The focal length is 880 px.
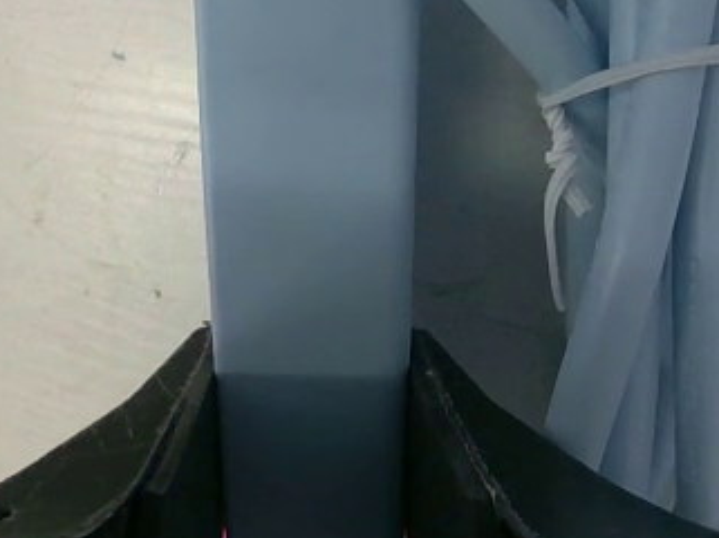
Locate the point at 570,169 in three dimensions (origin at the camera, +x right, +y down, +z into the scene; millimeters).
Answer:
(27, -13, 116)

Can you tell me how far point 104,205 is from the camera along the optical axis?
0.547ft

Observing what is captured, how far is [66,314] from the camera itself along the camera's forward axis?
0.595 ft

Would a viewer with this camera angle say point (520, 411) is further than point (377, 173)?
Yes

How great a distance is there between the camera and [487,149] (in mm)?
138

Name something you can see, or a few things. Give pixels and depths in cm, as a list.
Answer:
- light blue power strip [303, 97]: 10.9 cm

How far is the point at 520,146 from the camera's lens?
135mm

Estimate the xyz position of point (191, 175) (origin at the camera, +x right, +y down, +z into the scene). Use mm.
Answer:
(-30, -17, 158)

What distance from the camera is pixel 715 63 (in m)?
0.102

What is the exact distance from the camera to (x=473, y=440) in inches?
3.82

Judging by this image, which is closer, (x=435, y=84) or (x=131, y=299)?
(x=435, y=84)

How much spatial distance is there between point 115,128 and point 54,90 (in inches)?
0.55

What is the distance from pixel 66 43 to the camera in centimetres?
15.6

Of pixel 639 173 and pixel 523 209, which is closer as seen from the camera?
pixel 639 173

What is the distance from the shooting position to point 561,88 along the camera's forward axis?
111 millimetres

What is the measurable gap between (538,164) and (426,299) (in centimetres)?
3.2

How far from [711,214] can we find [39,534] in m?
0.083

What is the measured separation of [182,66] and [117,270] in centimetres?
4.5
